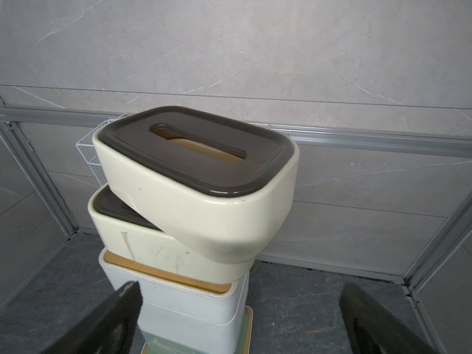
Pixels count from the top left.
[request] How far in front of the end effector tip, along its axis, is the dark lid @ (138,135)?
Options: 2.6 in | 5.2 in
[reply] 5.2 in
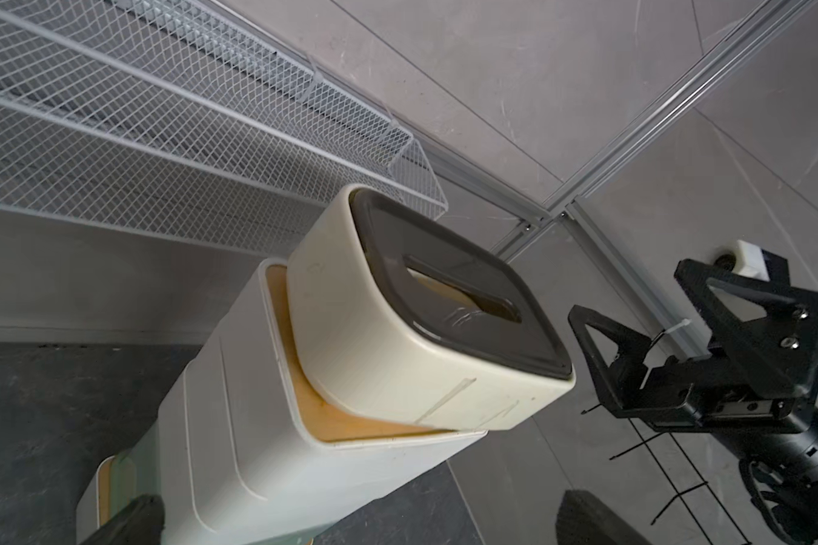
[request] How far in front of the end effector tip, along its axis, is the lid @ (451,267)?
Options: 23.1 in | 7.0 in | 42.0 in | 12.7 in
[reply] 7.0 in
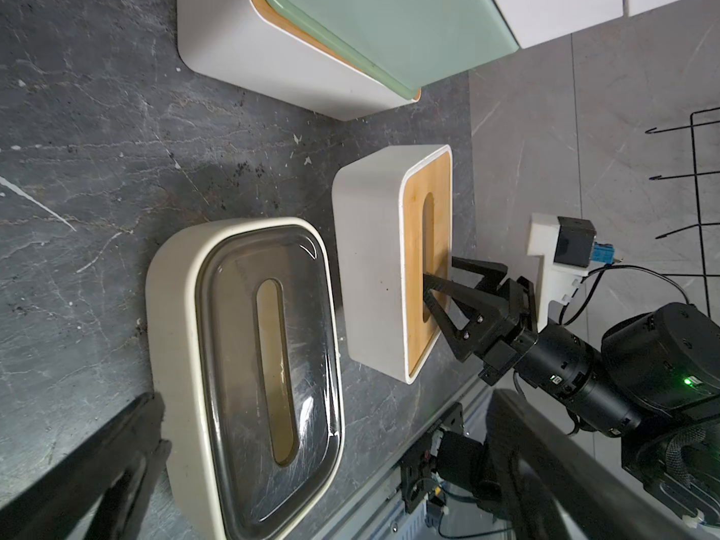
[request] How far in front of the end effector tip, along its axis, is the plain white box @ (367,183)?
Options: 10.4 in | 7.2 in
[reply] 7.2 in
